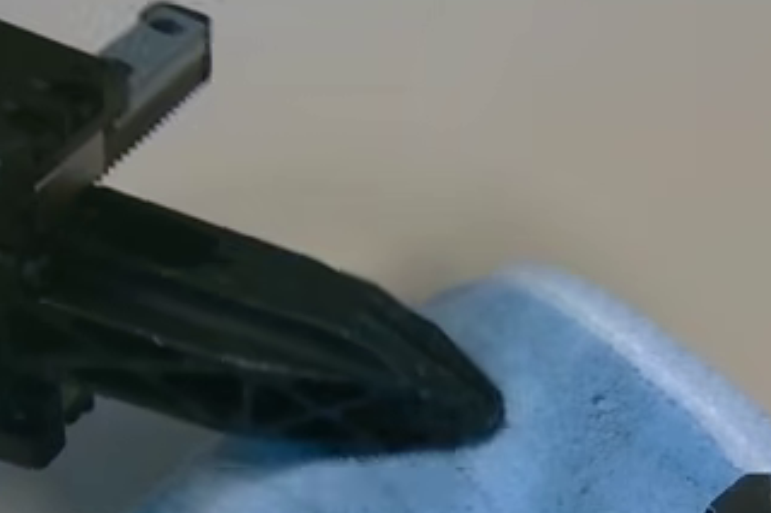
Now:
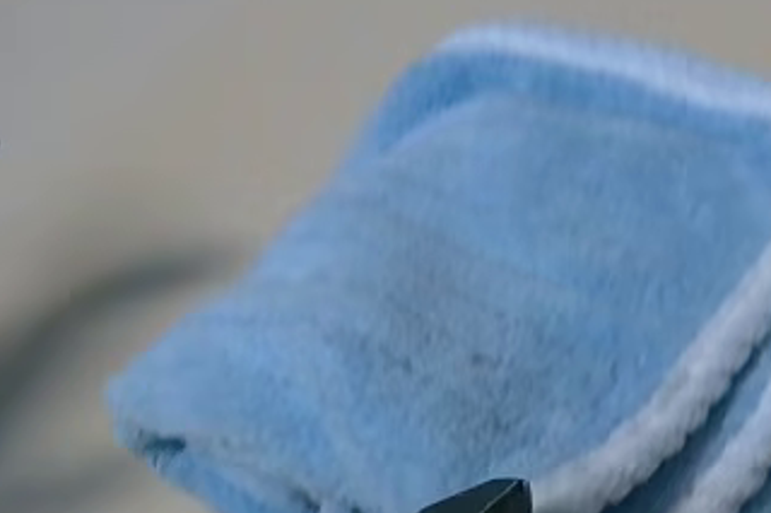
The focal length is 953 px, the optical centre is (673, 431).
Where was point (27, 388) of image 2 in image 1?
out of view
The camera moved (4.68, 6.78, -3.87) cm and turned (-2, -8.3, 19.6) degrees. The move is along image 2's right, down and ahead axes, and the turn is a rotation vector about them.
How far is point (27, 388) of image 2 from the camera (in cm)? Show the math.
Same point in image 1: out of view, so can't triangulate
Estimated depth ≈ 28.3 cm
